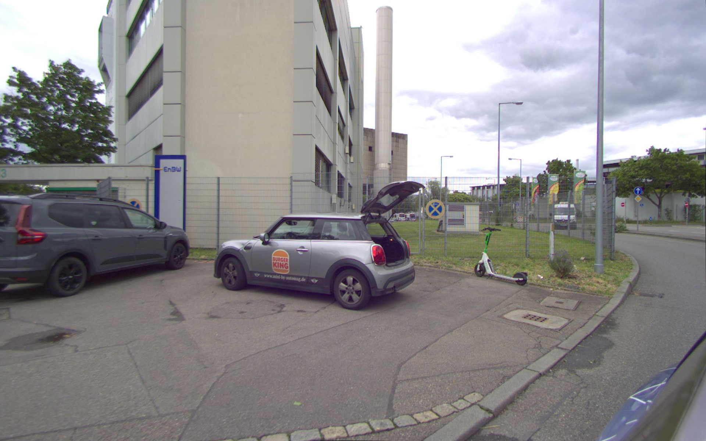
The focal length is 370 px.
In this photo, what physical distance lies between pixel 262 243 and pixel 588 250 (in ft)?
37.6

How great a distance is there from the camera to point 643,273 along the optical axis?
927cm

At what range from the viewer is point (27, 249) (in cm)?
543

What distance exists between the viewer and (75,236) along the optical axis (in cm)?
612

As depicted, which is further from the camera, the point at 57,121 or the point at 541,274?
the point at 57,121

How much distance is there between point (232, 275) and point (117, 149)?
19.8 m

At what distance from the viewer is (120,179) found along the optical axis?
16.6 metres

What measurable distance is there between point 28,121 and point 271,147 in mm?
27371

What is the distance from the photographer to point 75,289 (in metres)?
6.11

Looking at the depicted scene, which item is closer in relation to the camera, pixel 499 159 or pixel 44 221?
pixel 44 221

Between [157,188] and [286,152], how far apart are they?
180 inches

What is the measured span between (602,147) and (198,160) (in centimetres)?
1301

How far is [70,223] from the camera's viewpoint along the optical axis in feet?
20.3

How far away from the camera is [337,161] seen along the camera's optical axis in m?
21.4

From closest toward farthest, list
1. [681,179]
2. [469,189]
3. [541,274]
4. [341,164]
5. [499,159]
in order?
1. [541,274]
2. [469,189]
3. [341,164]
4. [499,159]
5. [681,179]

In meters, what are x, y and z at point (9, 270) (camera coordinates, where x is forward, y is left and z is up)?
(5.37, 4.99, -0.77)

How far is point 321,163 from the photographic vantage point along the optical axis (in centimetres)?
1755

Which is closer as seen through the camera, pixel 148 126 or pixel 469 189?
pixel 469 189

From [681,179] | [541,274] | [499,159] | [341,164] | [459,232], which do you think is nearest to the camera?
[541,274]

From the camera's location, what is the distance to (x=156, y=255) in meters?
8.12

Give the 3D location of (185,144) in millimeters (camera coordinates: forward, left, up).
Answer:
(14098, 6291, 2671)

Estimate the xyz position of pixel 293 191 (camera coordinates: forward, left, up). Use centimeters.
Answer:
(1342, 200, 88)

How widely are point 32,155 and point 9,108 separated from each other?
3.42 m
